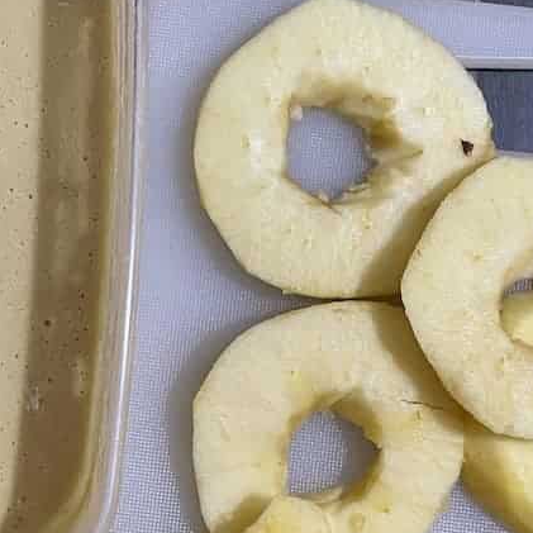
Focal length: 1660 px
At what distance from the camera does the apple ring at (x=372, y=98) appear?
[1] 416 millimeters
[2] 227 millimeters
1
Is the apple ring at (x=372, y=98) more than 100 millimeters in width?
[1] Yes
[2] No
2
